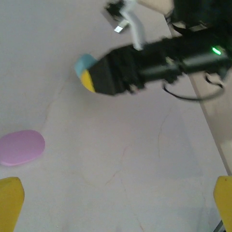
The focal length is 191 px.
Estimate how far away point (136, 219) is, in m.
0.342
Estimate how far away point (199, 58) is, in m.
0.228
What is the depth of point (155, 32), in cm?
63.9
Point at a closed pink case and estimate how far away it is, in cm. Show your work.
Position in the image: (19, 147)
Opposite edges: (15, 132), (23, 163)
Apparent span = sqrt((23 - 15)**2 + (163 - 132)**2) = 32 px
Physical span ~ 4.1 cm
Distance from the camera = focal length * physical span / apparent span = 191 * 4.1 / 32 = 24.5 cm
